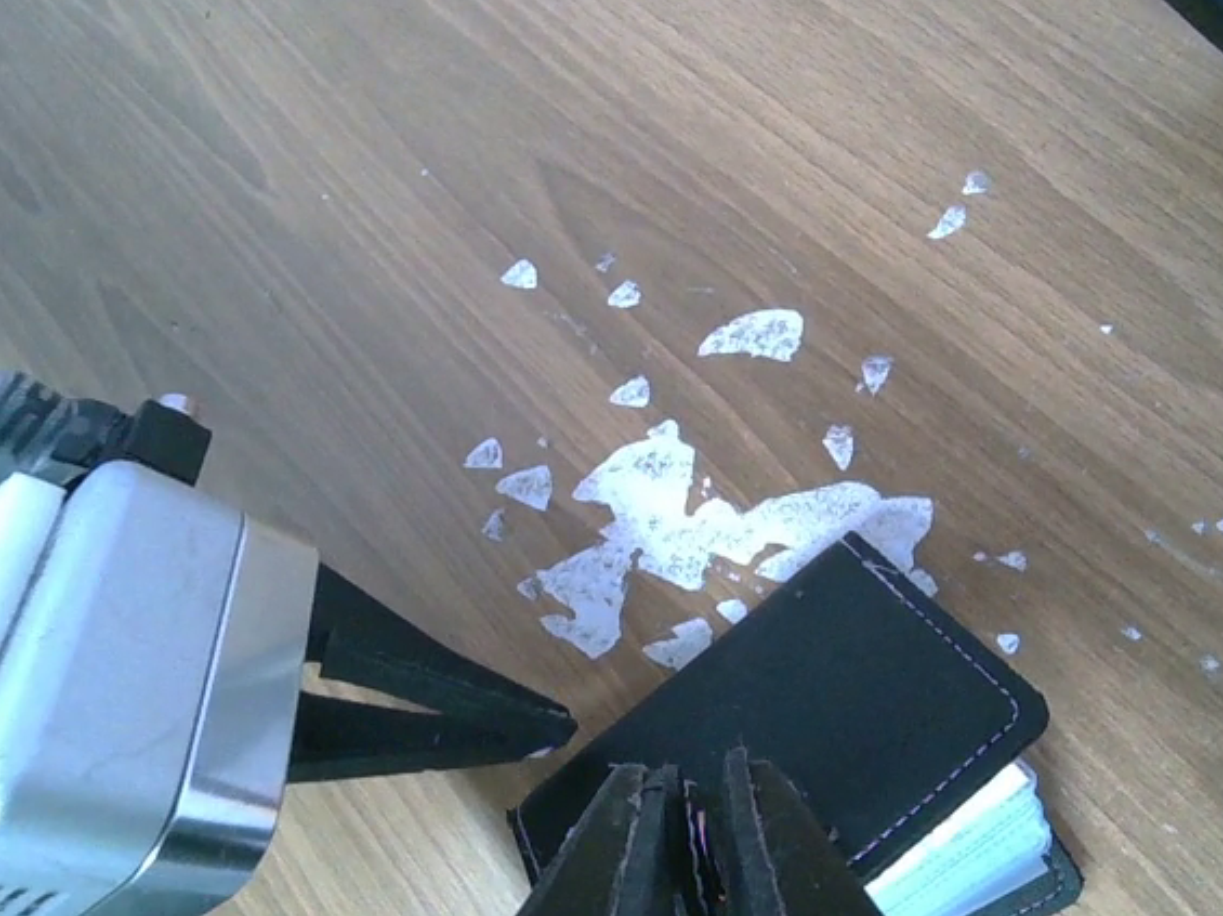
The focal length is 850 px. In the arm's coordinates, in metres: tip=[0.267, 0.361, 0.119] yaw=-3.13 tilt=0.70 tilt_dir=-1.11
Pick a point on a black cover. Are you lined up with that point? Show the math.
Black cover: pixel (849, 685)
Spot straight below the gripper: (817, 747)
Error right in the image ≈ 0.005 m
Error up in the image ≈ 0.011 m
Image right, in the arm's axes = (cos(yaw), sin(yaw)) = (cos(-3.13), sin(-3.13)) = (-1.000, -0.012)
Image up, in the arm's axes = (-sin(yaw), cos(yaw)) = (0.012, -1.000)
Move = error right × image right + error up × image up = 0.005 × (-1.000, -0.012) + 0.011 × (0.012, -1.000) = (-0.005, -0.011) m
Target = tip + move = (0.267, 0.361) + (-0.005, -0.011) = (0.262, 0.350) m
Distance to move = √((-0.005)² + (-0.011)²) = 0.012 m
Lined up (within 0.02 m)? 0.012 < 0.02, so yes
